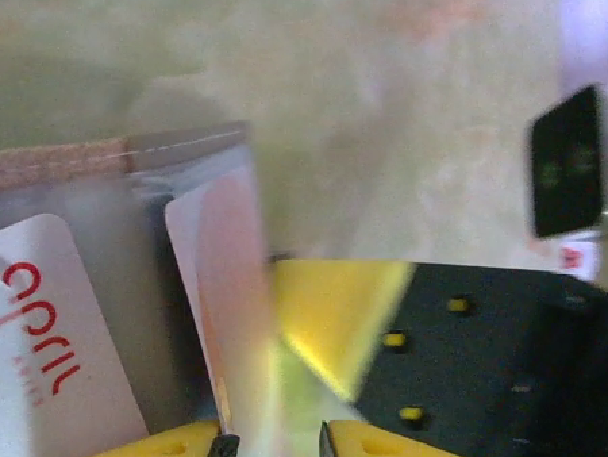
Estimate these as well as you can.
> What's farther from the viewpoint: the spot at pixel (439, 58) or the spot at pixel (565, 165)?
spot at pixel (439, 58)
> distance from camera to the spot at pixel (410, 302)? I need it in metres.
0.124
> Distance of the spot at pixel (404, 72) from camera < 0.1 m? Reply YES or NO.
NO
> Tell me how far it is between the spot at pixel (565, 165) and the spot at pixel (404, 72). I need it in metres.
0.083
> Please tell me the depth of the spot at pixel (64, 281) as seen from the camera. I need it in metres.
0.067
